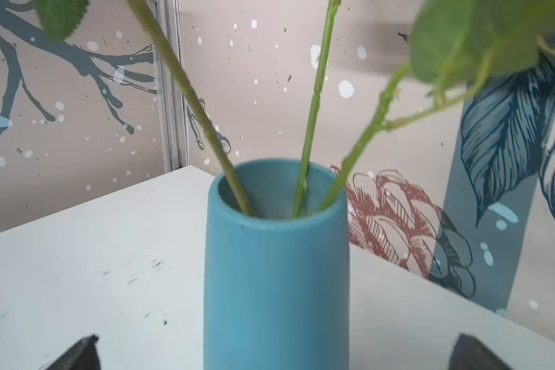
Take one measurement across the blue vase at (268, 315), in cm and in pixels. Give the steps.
Physical span: about 7.4 cm
Opposite edges: (204, 315), (348, 316)
Apparent span = sqrt((348 - 204)^2 + (316 - 315)^2) = 144 px
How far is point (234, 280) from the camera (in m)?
0.166
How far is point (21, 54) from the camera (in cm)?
56.0
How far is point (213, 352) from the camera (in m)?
0.184
